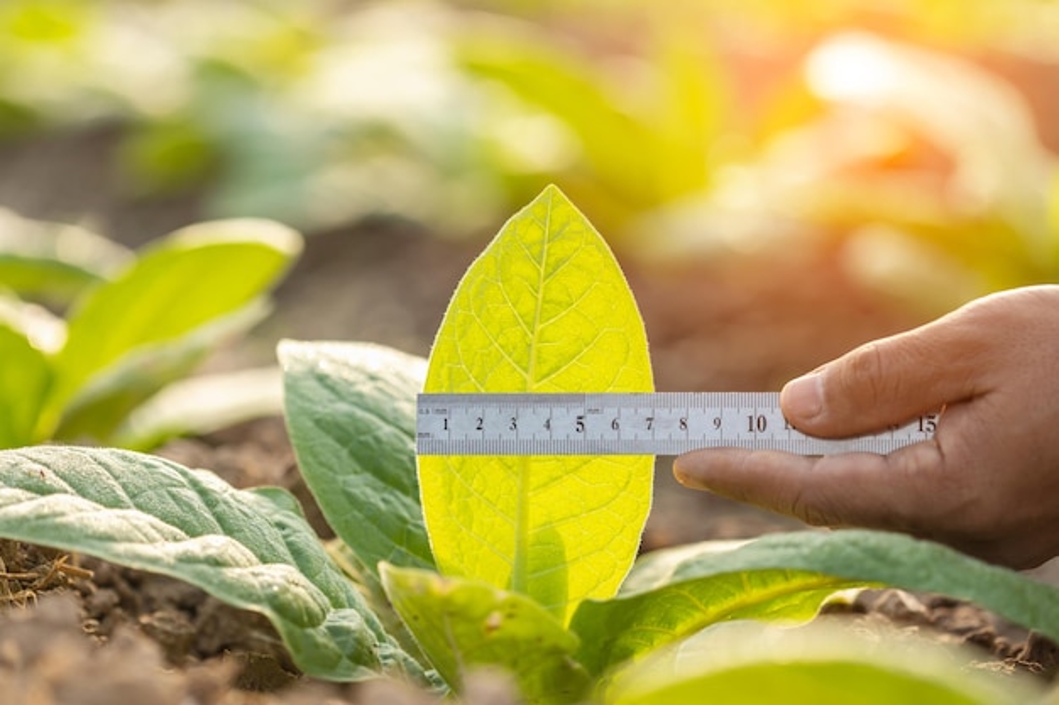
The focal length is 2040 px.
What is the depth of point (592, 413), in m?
0.59
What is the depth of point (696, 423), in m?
0.61
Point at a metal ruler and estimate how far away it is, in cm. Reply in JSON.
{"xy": [630, 423], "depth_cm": 59.7}
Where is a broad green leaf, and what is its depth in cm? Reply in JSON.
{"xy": [538, 349], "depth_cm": 58.5}
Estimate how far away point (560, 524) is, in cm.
58.8
